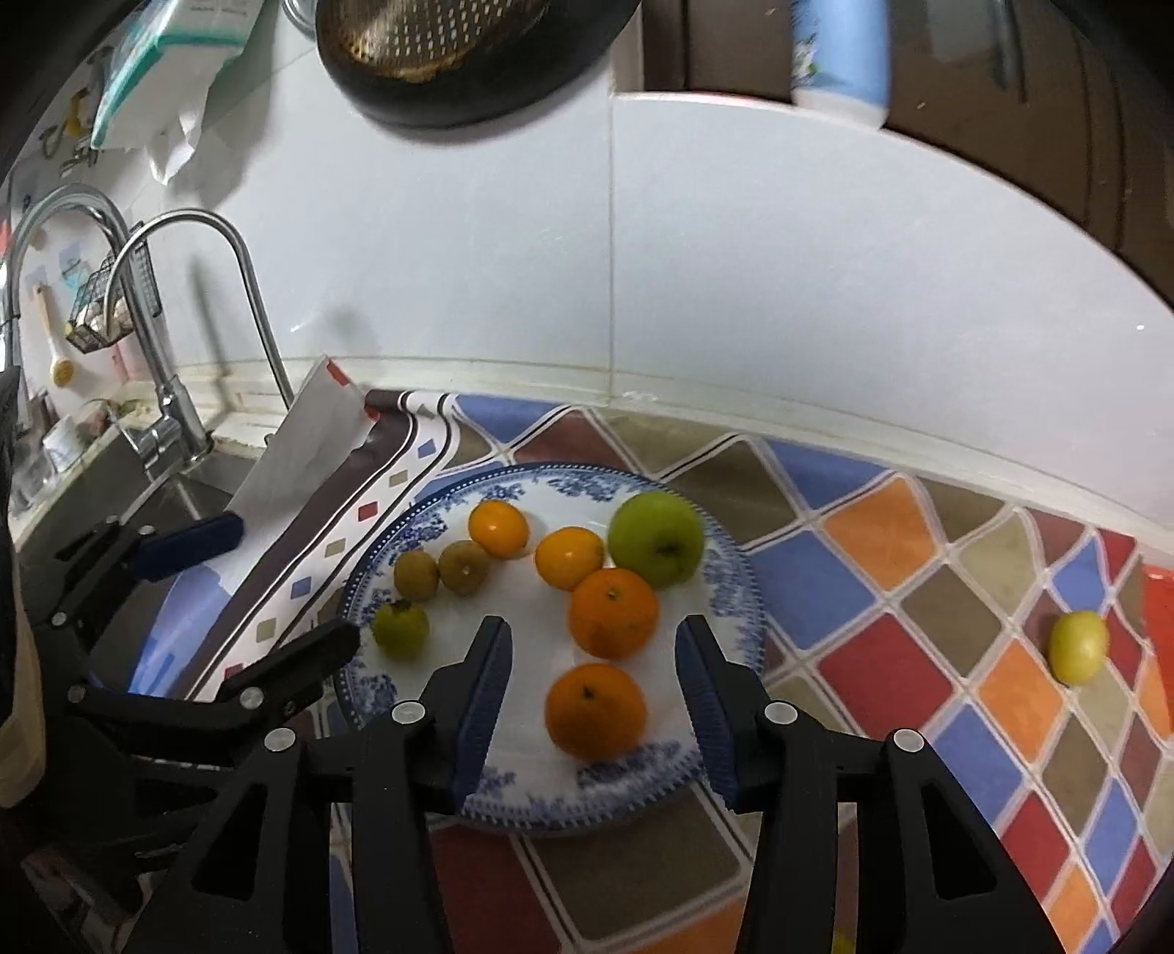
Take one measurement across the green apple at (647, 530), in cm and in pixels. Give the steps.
True size ≈ 4.9 cm
Opposite edges: (616, 512), (700, 563)
Size in pixels = √((700 - 616)² + (563 - 512)²) = 98 px
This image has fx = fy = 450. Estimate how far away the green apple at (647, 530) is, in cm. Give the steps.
Depth = focal length · true size / size in pixels = 450 · 4.9 / 98 = 22.5 cm
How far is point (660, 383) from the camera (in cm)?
29.3
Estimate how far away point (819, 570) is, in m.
0.243
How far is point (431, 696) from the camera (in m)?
0.082
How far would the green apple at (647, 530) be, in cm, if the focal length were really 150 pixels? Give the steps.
Depth = focal length · true size / size in pixels = 150 · 4.9 / 98 = 7.5 cm
